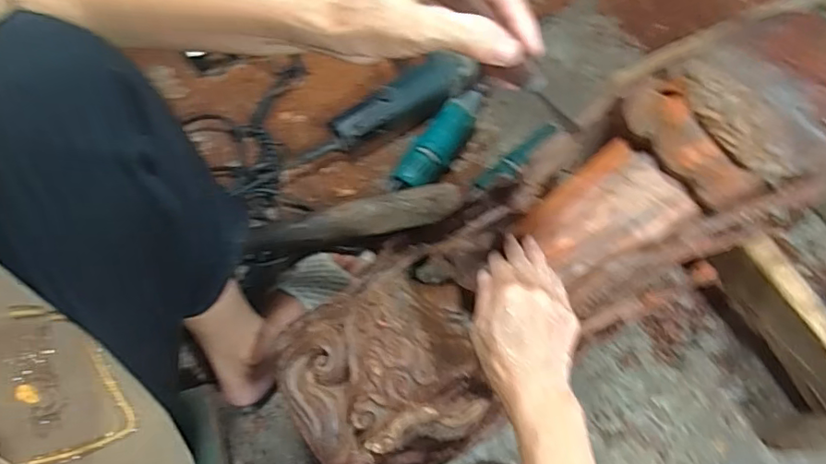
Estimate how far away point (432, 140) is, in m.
0.749
